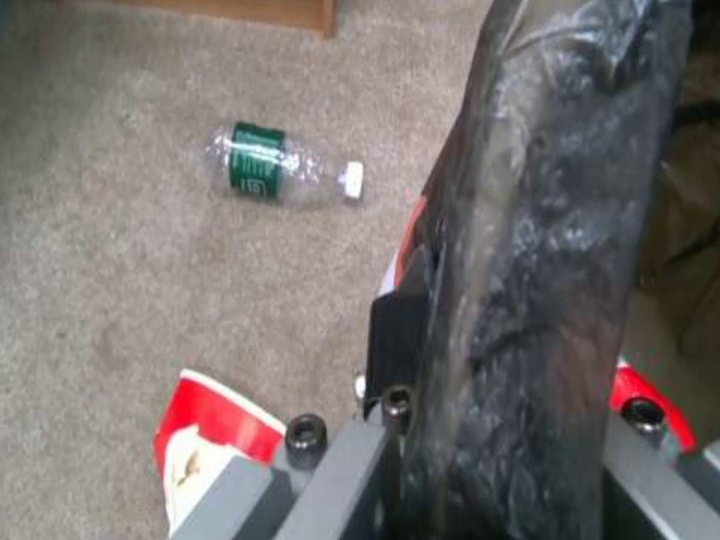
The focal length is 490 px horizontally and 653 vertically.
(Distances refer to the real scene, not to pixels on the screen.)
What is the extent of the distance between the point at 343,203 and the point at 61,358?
31.0 centimetres

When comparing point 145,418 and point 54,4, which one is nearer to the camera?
point 145,418

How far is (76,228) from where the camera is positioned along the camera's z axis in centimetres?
53.9

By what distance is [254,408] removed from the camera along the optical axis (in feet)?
1.454

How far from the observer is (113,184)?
22.36 inches

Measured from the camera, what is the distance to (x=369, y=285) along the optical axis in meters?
0.542

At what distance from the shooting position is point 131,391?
1.537 feet

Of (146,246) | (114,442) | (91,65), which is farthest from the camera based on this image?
(91,65)

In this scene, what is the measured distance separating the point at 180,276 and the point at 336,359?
0.178m

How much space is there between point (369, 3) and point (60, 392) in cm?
58.7

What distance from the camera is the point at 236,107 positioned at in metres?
0.640

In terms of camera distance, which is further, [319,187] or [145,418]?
[319,187]

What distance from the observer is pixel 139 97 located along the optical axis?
0.627m

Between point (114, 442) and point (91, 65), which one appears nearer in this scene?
point (114, 442)

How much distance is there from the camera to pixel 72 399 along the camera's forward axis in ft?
1.515

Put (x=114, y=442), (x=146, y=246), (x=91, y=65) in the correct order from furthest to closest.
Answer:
(x=91, y=65) → (x=146, y=246) → (x=114, y=442)

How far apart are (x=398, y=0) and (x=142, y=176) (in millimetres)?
455

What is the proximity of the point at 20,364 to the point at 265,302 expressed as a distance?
8.88 inches

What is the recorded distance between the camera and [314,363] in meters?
0.495

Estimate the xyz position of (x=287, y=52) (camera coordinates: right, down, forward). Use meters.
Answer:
(-0.102, -0.233, 0.698)

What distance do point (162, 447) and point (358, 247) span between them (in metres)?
0.255

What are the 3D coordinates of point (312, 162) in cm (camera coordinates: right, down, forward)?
(-5.2, -9.1, 54.9)

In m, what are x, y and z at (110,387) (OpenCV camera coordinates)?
(-0.232, 0.082, 0.469)
